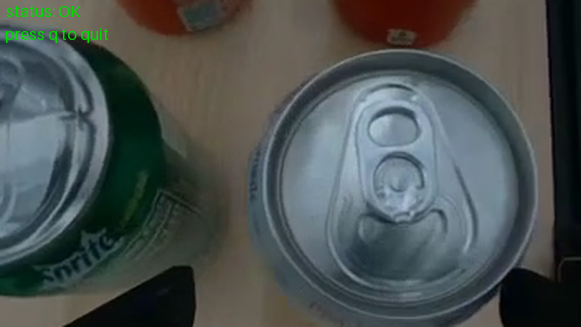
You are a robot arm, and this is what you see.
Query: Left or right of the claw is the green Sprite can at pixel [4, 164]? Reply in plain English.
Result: The answer is left.
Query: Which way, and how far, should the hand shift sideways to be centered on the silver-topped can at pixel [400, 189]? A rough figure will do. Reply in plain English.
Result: About 8 millimetres to the right.
